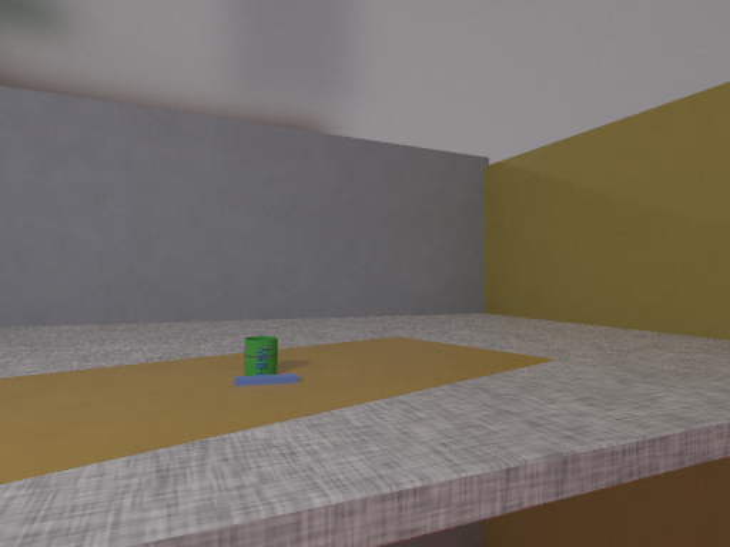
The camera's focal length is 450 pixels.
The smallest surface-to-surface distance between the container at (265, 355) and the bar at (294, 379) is 0.8in.
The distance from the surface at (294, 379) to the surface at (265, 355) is 1.9in.
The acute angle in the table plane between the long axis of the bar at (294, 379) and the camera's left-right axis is 17°.
